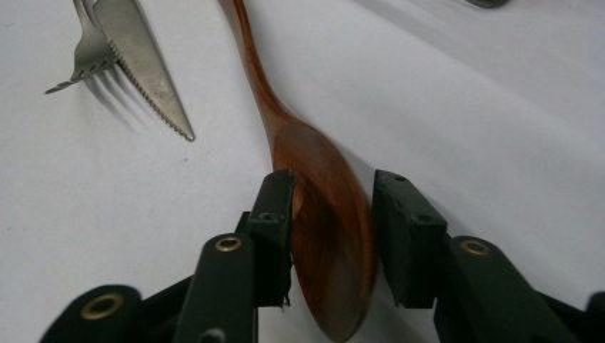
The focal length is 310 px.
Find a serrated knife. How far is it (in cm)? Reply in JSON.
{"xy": [120, 17], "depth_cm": 15.8}
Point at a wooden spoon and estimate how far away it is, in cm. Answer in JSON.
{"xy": [333, 233], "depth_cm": 8.9}
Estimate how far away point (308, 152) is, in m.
0.098
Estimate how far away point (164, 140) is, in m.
0.134
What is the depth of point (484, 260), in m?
0.063
